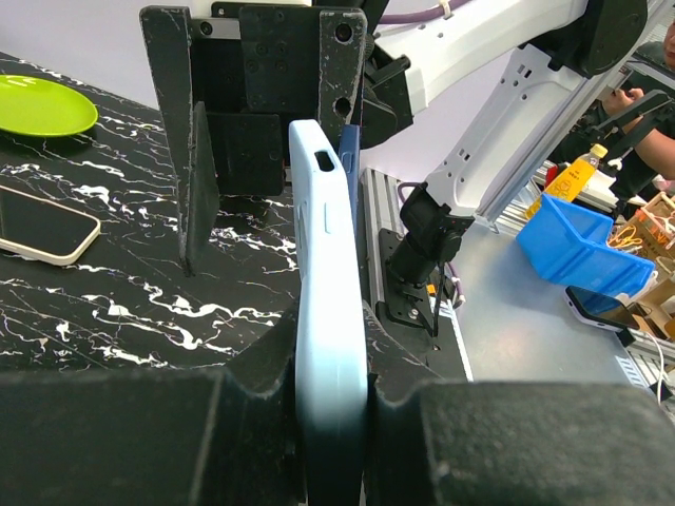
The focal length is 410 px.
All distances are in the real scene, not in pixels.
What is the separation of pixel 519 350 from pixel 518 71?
396 millimetres

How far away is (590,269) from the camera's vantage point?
2.607ft

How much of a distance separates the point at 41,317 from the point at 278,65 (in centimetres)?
32.8

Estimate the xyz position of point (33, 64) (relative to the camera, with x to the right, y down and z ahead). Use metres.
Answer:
(-0.490, -0.308, 0.652)

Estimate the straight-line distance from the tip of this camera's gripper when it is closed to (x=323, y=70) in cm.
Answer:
11.4

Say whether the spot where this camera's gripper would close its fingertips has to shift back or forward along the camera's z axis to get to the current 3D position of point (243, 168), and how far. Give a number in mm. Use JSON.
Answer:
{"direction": "forward", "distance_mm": 87}

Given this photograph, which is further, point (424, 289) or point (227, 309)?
point (424, 289)

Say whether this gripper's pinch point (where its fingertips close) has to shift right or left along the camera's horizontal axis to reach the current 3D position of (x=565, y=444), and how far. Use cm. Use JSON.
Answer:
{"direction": "right", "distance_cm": 1.9}

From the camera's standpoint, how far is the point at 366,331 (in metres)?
0.109

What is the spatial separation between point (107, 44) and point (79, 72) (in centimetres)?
6.7

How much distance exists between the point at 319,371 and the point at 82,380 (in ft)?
0.149

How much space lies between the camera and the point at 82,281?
41.2 centimetres

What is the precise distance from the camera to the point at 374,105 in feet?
1.008

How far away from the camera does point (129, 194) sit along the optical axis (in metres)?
0.529

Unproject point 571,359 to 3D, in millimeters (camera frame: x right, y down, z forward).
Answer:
(372, 166, 654)

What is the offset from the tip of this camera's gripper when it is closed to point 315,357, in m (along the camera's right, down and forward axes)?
(-0.002, -0.001, -0.074)

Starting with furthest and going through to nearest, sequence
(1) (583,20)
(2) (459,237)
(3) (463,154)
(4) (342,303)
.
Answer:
1. (2) (459,237)
2. (3) (463,154)
3. (1) (583,20)
4. (4) (342,303)

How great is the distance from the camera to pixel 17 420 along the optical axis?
3.2 cm

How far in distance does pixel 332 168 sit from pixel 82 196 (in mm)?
476

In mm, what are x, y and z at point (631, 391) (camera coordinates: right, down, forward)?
(24, 11, 34)

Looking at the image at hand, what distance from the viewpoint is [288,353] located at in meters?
0.092

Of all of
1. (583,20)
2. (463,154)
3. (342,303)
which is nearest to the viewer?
(342,303)

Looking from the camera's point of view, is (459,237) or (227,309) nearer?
(227,309)

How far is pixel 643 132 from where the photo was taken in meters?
1.282

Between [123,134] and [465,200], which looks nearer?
[465,200]

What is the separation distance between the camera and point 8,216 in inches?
16.62

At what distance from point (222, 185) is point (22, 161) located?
0.413m
